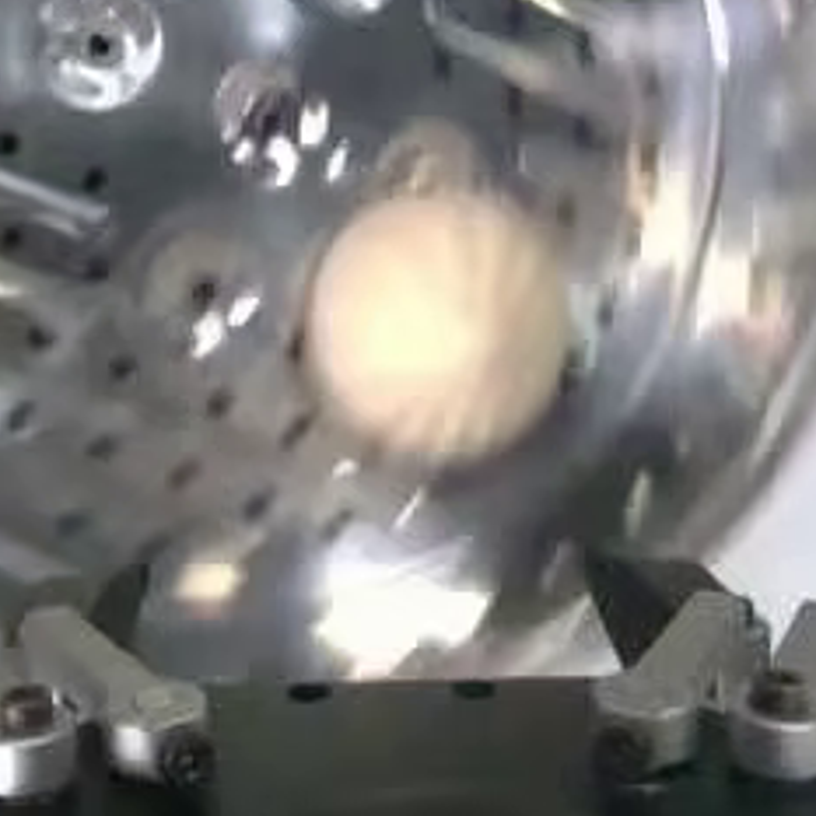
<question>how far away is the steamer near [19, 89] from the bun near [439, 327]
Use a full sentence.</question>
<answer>Measured point to point, the bun and the steamer are 129 mm apart.</answer>
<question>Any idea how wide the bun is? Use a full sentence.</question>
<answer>The true width of the bun is 72 mm.</answer>
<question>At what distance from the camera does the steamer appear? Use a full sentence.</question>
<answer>From the lens, the steamer is about 307 mm away.</answer>
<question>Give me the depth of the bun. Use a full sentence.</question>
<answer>The bun has a depth from the camera of 289 mm.</answer>
